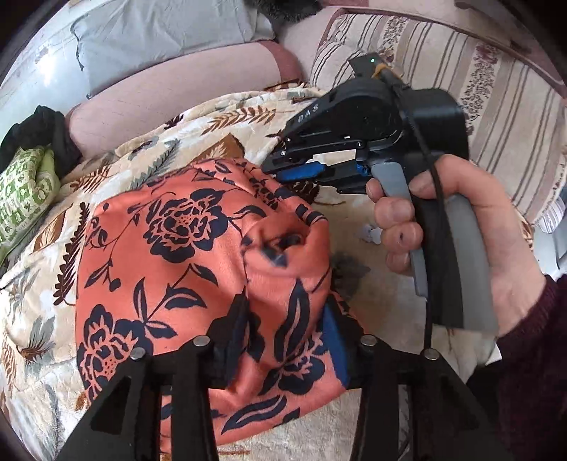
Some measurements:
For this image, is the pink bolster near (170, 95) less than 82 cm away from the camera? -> yes
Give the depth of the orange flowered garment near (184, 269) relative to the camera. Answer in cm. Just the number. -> 13
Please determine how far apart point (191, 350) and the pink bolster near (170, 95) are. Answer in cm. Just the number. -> 60
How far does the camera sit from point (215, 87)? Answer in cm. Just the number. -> 45
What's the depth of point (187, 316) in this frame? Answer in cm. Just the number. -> 11
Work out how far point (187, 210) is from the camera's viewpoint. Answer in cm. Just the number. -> 16
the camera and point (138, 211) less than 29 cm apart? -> yes
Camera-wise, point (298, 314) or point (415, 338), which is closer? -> point (298, 314)
